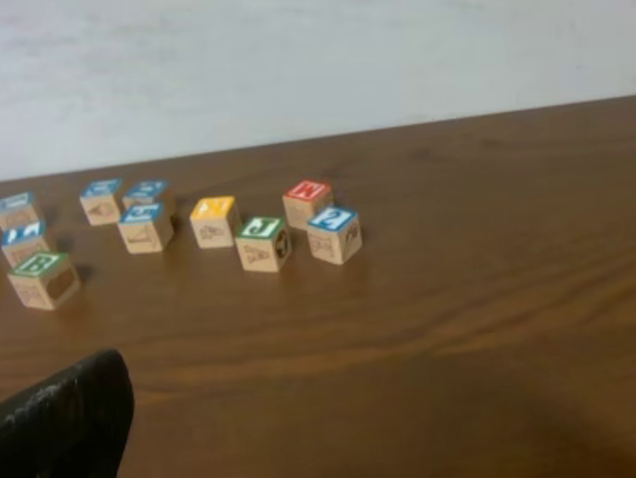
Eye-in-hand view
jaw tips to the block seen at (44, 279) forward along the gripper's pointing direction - 0.25 metres.
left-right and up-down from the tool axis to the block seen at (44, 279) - 0.25 metres to the left / 0.14 metres down.
